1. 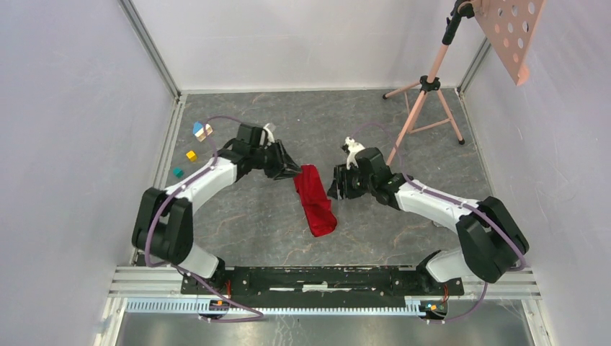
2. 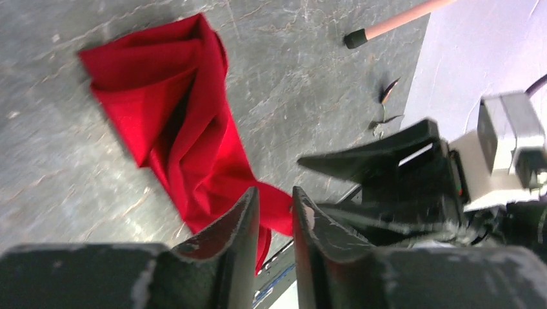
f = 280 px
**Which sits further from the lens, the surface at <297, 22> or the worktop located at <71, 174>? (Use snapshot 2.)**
surface at <297, 22>

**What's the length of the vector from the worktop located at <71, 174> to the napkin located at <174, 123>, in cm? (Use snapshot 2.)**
7.0

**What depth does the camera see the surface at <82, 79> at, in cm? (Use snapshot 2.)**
16.0

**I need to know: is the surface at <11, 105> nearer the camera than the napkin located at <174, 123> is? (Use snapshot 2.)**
Yes.

